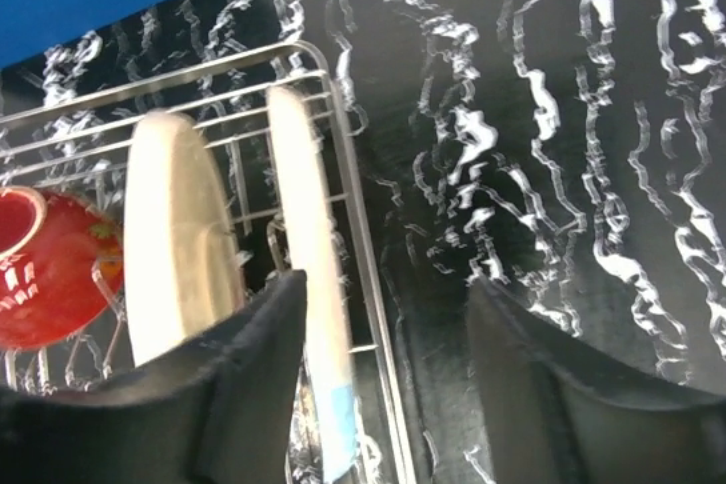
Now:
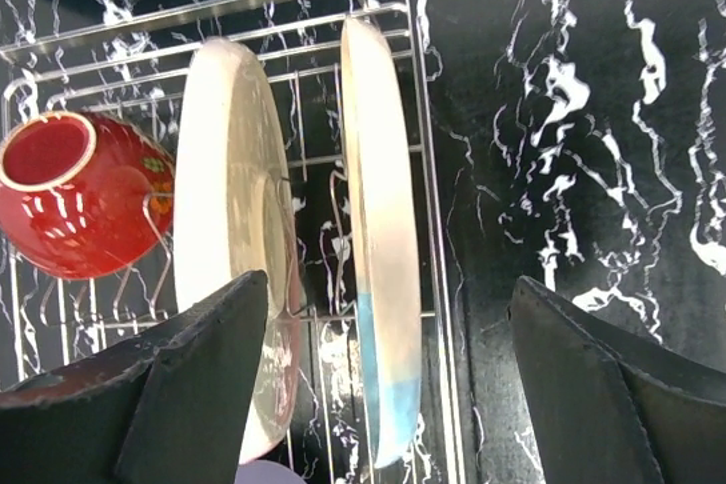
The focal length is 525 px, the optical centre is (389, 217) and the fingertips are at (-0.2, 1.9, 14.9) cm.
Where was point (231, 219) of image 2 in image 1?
[179, 276]
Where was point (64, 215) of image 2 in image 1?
[13, 286]
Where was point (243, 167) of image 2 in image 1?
[187, 226]
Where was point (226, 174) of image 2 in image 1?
[171, 234]
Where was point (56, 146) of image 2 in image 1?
[2, 221]
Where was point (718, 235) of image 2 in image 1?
[617, 247]
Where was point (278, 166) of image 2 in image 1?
[220, 223]
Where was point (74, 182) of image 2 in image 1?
[23, 252]
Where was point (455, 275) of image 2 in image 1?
[394, 309]
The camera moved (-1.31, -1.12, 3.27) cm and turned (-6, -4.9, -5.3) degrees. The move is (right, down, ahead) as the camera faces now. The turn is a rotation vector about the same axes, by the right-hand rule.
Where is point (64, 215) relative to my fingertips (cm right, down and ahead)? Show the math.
Same point in image 1: (13, 286)
Lens distortion: small
With the camera's turn undone = (13, 286) rotated by (6, 4.9, 5.3) degrees = (77, 198)
Parallax in y = 198 - 215 = -17 px
Pixels from centre = 198 - 217 = -19 px
Depth = (focal length · move down - pixels from centre · move ahead) / parallax = (525 · (-1.12) - (-19) · 3.27) / (-17) = (-588 - (-62.13)) / (-17) = -525.87 / (-17) = 30.9 cm
Right of the camera ≈ -19.4 cm
Down from the camera ≈ -0.1 cm
From the fingertips = (right, down, depth) - fingertips = (-19.4, -0.1, 30.9) - (-0.2, 1.9, 14.9) = (-19.2, -2.0, 16.0) cm
Between the fingers? no
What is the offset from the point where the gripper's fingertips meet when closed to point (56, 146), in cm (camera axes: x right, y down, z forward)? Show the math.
Same point in image 1: (2, 221)
Lens distortion: small, but the shift is too small to rely on once the turn is undone
Estimated depth ≈ 31.3 cm
Right of the camera ≈ -20.1 cm
Down from the camera ≈ -4.3 cm
From the fingertips = (right, down, depth) - fingertips = (-20.1, -4.3, 31.3) - (-0.2, 1.9, 14.9) = (-19.9, -6.2, 16.4) cm
Between the fingers? no
